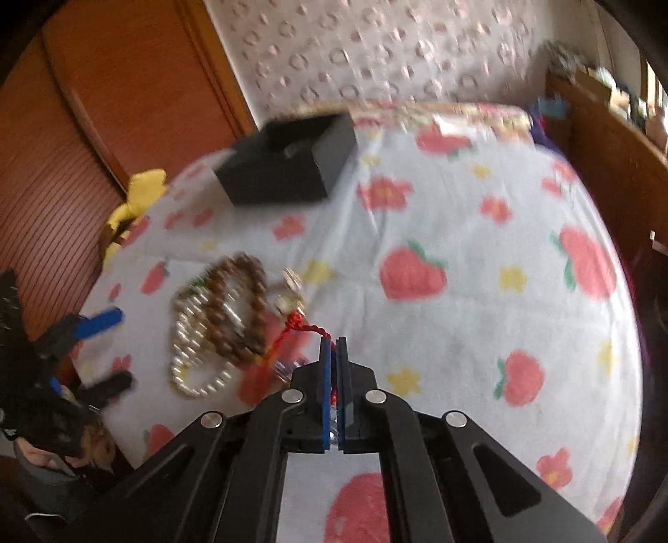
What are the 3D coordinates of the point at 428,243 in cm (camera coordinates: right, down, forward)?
(7.5, -3.0, 19.0)

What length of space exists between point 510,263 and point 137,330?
1.161 ft

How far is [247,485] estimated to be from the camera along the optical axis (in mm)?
40

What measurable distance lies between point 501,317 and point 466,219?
0.308 feet

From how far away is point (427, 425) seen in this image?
0.07 m

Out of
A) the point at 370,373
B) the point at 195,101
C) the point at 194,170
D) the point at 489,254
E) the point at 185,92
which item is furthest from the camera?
the point at 195,101

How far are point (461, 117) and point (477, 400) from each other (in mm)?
1211

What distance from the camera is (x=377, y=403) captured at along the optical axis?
0.07 metres

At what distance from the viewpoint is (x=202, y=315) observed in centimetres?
19.0

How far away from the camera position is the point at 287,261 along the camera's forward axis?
21.3 centimetres

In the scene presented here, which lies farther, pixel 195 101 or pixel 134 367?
pixel 195 101

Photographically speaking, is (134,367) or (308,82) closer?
(134,367)

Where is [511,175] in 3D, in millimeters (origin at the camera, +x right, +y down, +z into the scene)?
(198, -118, 217)

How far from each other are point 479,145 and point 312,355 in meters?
0.32

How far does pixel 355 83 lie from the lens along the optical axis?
154.8 centimetres

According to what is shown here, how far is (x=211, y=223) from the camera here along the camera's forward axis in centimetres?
28.4

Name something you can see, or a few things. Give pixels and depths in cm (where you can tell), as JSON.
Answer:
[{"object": "bed", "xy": [480, 334], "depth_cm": 14.0}, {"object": "red cord", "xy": [307, 328]}, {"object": "black box", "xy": [288, 161], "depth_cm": 21.4}]

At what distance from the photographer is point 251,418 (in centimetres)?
6.5
